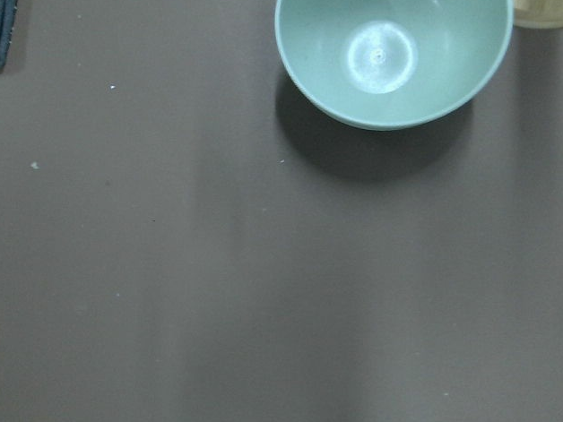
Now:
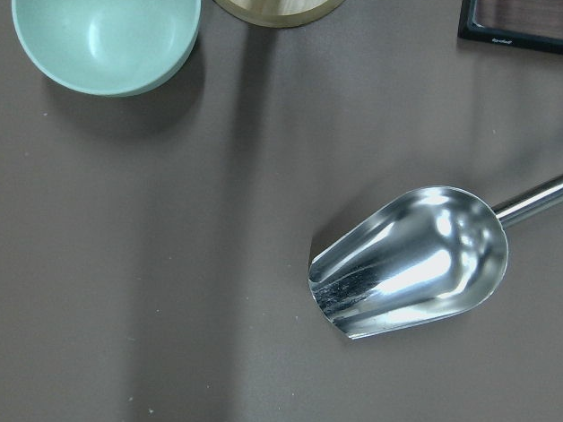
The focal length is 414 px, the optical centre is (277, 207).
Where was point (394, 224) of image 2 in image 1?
out of view
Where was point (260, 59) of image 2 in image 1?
[540, 68]
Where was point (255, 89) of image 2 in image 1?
[539, 104]
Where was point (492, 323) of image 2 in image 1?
out of view
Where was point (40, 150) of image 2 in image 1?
[281, 201]
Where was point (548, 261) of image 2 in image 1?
out of view
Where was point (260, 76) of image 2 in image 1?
[542, 88]
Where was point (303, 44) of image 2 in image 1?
out of view
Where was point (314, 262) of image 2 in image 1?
out of view
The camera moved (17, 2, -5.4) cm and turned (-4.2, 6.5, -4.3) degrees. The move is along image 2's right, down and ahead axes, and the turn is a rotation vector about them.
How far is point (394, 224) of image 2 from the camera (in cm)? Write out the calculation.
Match in image 1: out of view, so can't triangulate
Depth by eye ≈ 32.6 cm
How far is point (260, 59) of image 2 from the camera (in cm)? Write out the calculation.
Match in image 1: (540, 68)
Lens distortion: small
With the camera's turn undone = (540, 68) rotated by (4.2, -6.5, 4.3) degrees = (494, 61)
Shift in x = 494 − 260 = 234 px
Pixels from centre = 494 − 277 = 217 px
Depth = (focal length × move right − pixels from centre × move ahead) ÷ shift = (414 × 17 − 217 × (-5.4)) ÷ 234 = (7038 − (-1171.8)) ÷ 234 = 8209.8 ÷ 234 = 35.1 cm
